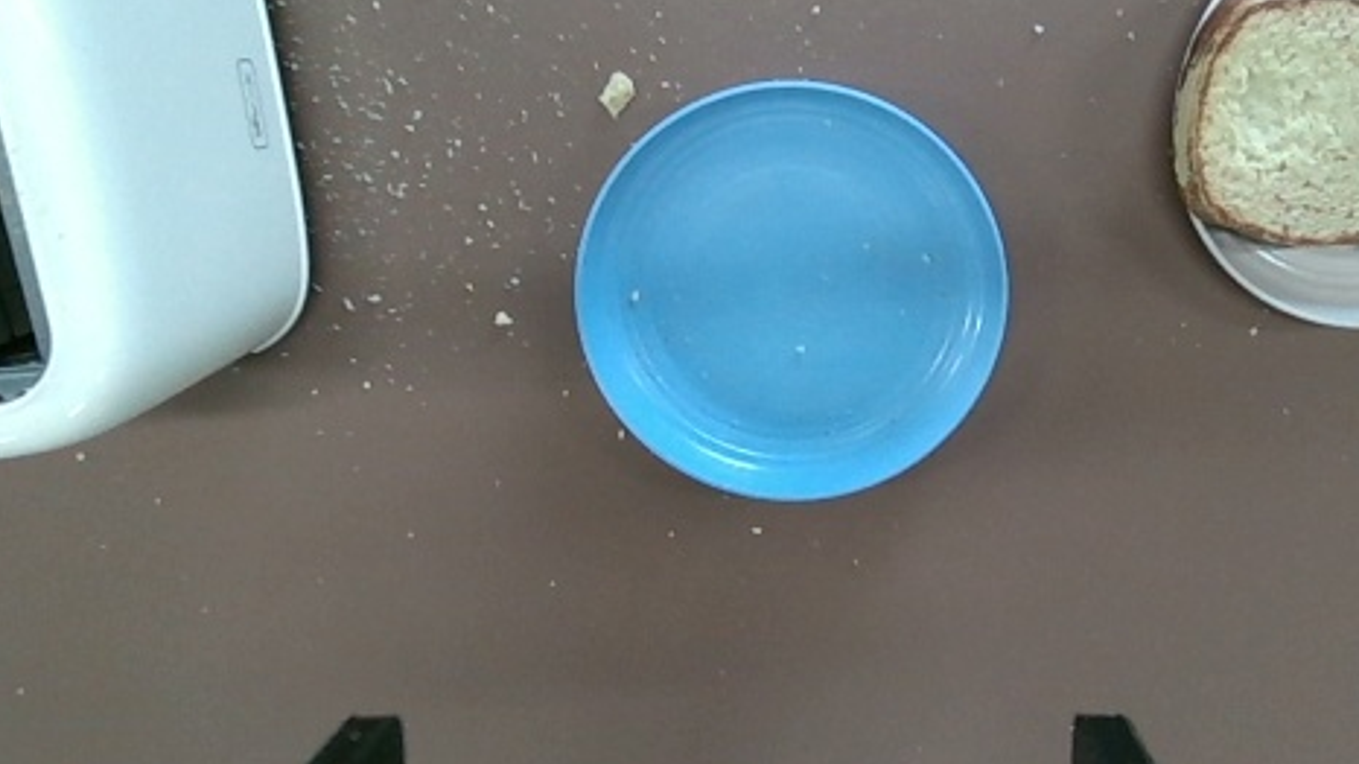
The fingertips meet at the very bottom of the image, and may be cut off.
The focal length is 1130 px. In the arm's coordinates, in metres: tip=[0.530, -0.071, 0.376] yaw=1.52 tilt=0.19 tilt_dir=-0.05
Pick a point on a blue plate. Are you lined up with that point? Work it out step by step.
Blue plate: at (788, 255)
Where the gripper would land: (790, 221)
Error right in the image ≈ -0.001 m
Error up in the image ≈ -0.016 m
Image right, in the arm's axes = (cos(yaw), sin(yaw)) = (cos(1.52), sin(1.52)) = (0.051, 0.999)
Image up, in the arm's axes = (-sin(yaw), cos(yaw)) = (-0.999, 0.051)
Move = error right × image right + error up × image up = -0.001 × (0.051, 0.999) + (-0.016) × (-0.999, 0.051) = (0.016, -0.002) m
Goal = tip + move = (0.530, -0.071) + (0.016, -0.002) = (0.546, -0.073) m
Length of the move = √(0.016² + (-0.002)²) = 0.016 m
Lined up (within 0.02 m)? 0.016 < 0.02, so yes
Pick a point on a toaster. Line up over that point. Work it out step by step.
Toaster: at (88, 205)
Where the gripper would land: (790, 221)
Error right in the image ≈ -0.226 m
Error up in the image ≈ 0.042 m
Image right, in the arm's axes = (cos(yaw), sin(yaw)) = (cos(1.52), sin(1.52)) = (0.051, 0.999)
Image up, in the arm's axes = (-sin(yaw), cos(yaw)) = (-0.999, 0.051)
Move = error right × image right + error up × image up = -0.226 × (0.051, 0.999) + 0.042 × (-0.999, 0.051) = (-0.053, -0.224) m
Goal = tip + move = (0.530, -0.071) + (-0.053, -0.224) = (0.477, -0.295) m
Length of the move = √((-0.053)² + (-0.224)²) = 0.230 m
Lined up already (within 0.02 m)? 0.230 ≥ 0.02, so no
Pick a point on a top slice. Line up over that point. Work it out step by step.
Top slice: at (1325, 109)
Where the gripper would land: (790, 221)
Error right in the image ≈ 0.234 m
Error up in the image ≈ 0.050 m
Image right, in the arm's axes = (cos(yaw), sin(yaw)) = (cos(1.52), sin(1.52)) = (0.051, 0.999)
Image up, in the arm's axes = (-sin(yaw), cos(yaw)) = (-0.999, 0.051)
Move = error right × image right + error up × image up = 0.234 × (0.051, 0.999) + 0.050 × (-0.999, 0.051) = (-0.038, 0.236) m
Goal = tip + move = (0.530, -0.071) + (-0.038, 0.236) = (0.492, 0.165) m
Length of the move = √((-0.038)² + 0.236²) = 0.239 m
Lined up already (within 0.02 m)? 0.239 ≥ 0.02, so no
